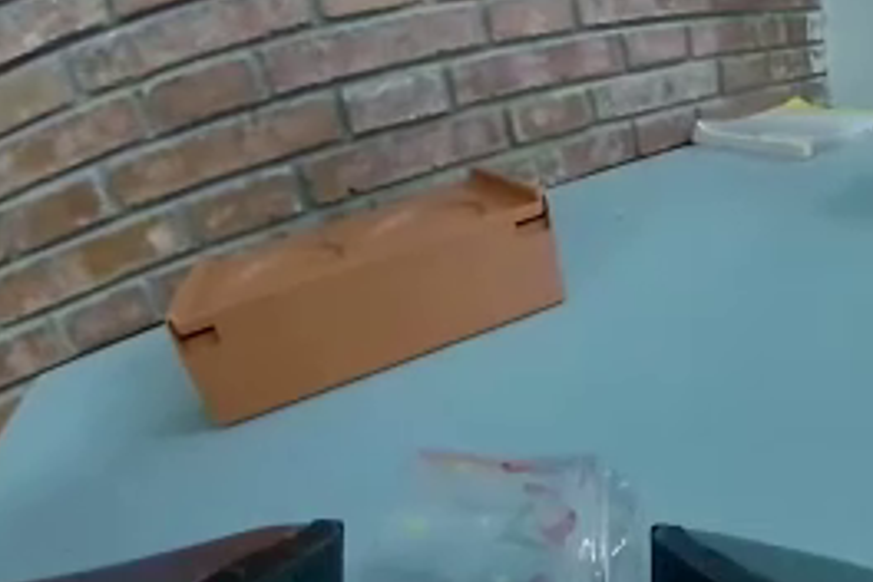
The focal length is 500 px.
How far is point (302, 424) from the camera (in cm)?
27.8
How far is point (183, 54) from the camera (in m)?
0.409
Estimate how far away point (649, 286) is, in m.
0.338
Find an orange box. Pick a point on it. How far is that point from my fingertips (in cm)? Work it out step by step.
Where the fingertips would meet: pixel (441, 522), depth ≈ 10.7 cm
Orange box: pixel (368, 299), depth ≈ 28.9 cm
Ahead = object depth - fingertip depth = 28.9 - 10.7 = 18.2 cm
Right of the fingertips ≈ -5.4 cm
Down from the fingertips ≈ -4.6 cm
Total distance = sqrt(ahead^2 + right^2 + down^2) = sqrt(18.2^2 + (-5.4)^2 + (-4.6)^2) = 19.5 cm
